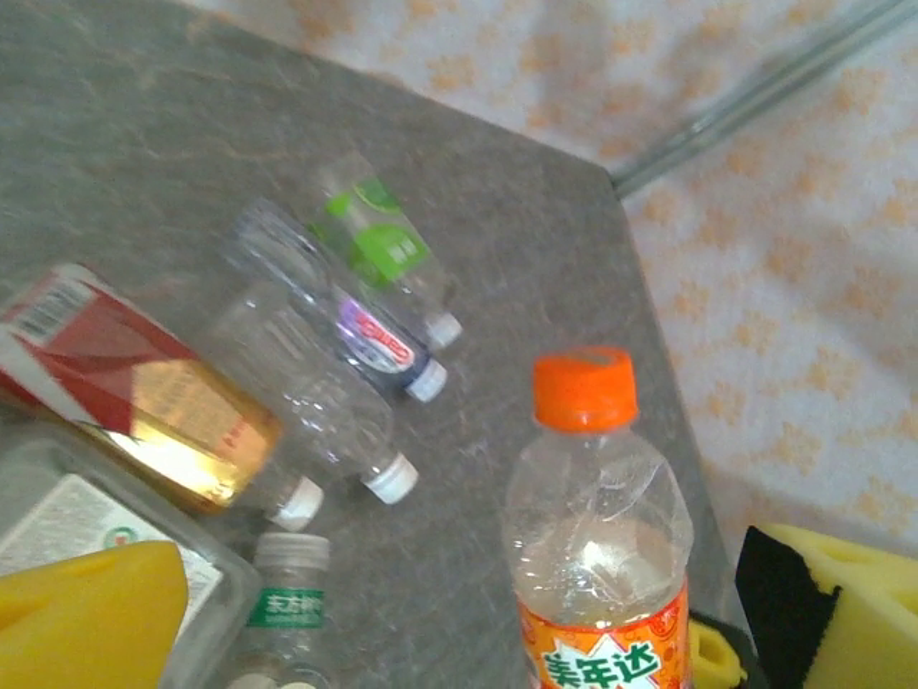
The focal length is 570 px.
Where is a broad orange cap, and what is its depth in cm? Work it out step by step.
Position in the image: (584, 388)
Edge pixels: (534, 393), (635, 386)
Apparent size = √((635 − 534)² + (393 − 386)²) = 101 px
True size ≈ 2.9 cm
Depth = focal length × true size / apparent size = 570 × 2.9 / 101 = 16.4 cm
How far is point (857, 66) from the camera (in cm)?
60.9
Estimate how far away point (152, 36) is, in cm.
41.2
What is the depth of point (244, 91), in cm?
44.8
